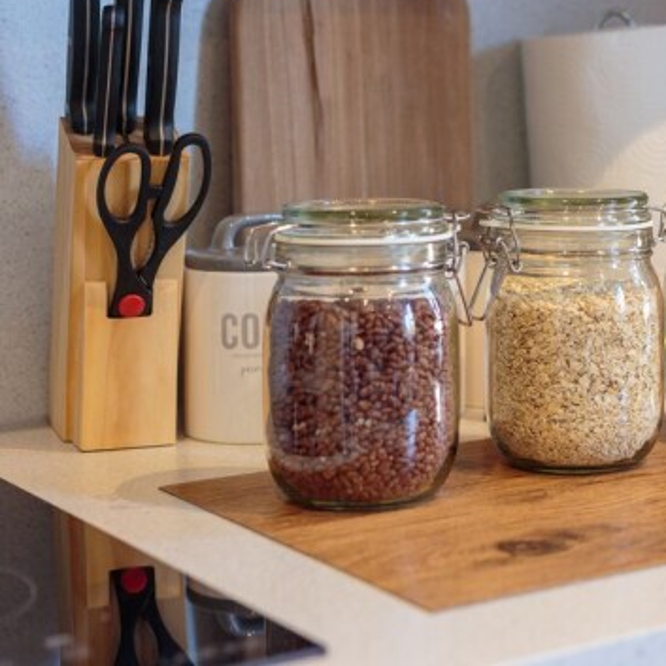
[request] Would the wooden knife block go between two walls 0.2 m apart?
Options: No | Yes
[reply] Yes
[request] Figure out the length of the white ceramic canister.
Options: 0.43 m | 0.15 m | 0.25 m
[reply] 0.15 m
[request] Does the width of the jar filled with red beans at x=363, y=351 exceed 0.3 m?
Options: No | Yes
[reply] No
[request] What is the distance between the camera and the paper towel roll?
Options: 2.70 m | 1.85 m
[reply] 1.85 m
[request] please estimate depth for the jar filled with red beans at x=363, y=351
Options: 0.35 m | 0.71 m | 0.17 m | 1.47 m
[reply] 1.47 m
